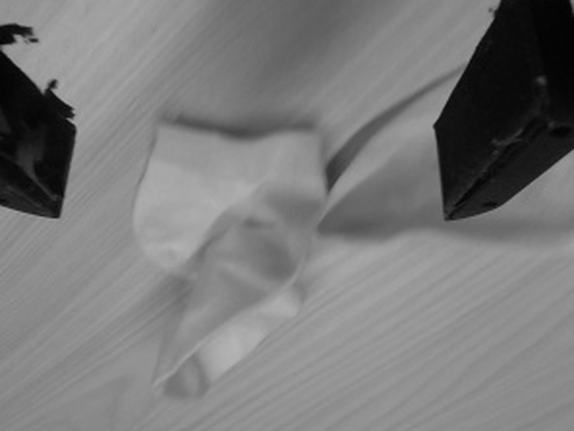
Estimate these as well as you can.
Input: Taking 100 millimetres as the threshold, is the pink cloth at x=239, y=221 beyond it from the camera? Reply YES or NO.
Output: YES
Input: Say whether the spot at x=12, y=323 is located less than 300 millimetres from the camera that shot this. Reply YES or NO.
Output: YES
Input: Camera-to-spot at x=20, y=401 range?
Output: ~254 millimetres
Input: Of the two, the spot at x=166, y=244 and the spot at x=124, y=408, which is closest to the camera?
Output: the spot at x=166, y=244
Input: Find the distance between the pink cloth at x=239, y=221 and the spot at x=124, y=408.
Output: ~150 millimetres
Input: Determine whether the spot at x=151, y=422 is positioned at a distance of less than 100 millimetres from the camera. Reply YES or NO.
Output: NO
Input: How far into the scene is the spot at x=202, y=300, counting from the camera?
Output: ~192 millimetres
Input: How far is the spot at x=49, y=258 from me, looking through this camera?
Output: ~205 millimetres
